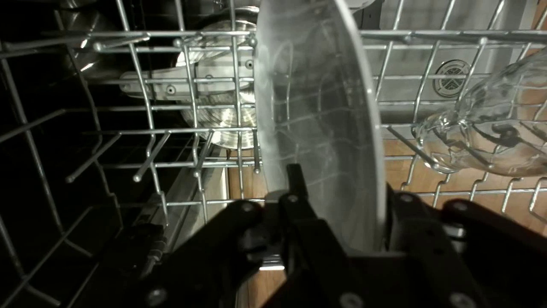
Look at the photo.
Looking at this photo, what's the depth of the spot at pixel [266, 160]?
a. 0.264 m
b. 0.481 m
a
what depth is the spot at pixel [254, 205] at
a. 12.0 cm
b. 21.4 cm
a
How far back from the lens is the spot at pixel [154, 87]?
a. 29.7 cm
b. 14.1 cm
a
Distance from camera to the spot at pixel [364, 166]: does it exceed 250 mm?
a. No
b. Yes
a
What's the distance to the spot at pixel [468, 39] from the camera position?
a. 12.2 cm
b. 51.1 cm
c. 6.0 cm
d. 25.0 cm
d
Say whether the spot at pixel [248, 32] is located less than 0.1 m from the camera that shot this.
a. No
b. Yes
a
